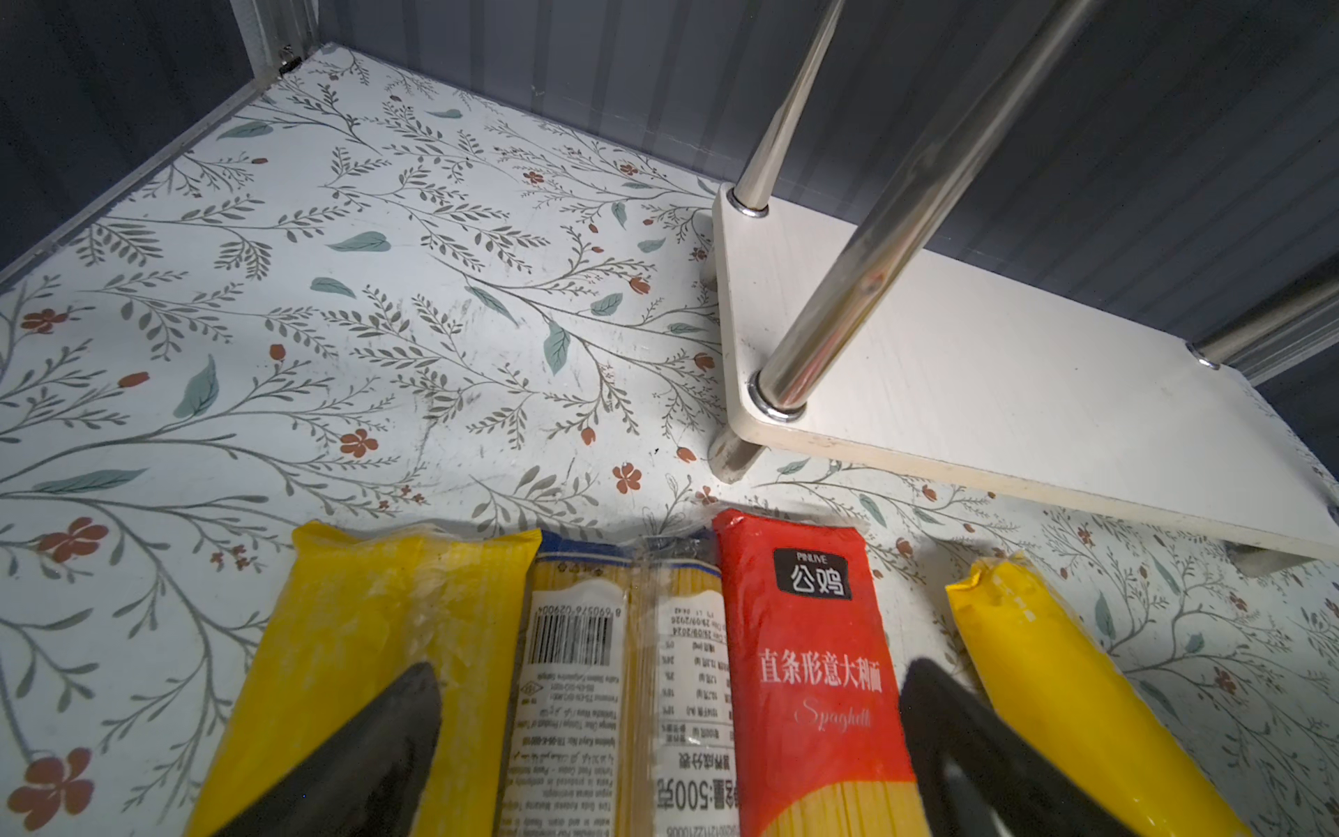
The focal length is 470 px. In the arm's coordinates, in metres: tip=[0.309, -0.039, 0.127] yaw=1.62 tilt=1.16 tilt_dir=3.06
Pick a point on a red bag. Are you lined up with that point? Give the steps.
Red bag: pixel (804, 653)
Where the gripper would land, going straight down: (589, 749)
Gap right in the picture ≈ 0.088 m
Gap up in the picture ≈ 0.033 m
Picture right, in the arm's axes = (cos(yaw), sin(yaw)) = (cos(1.62), sin(1.62)) = (-0.049, 0.999)
Picture up, in the arm's axes = (-sin(yaw), cos(yaw)) = (-0.999, -0.049)
Move = gap right * picture right + gap up * picture up = 0.088 * (-0.049, 0.999) + 0.033 * (-0.999, -0.049) = (-0.037, 0.086) m
Target = tip + move = (0.309, -0.039) + (-0.037, 0.086) = (0.272, 0.047) m
Distance to move = sqrt((-0.037)^2 + 0.086^2) = 0.094 m
Lined up (within 0.02 m)? 0.094 >= 0.02, so no
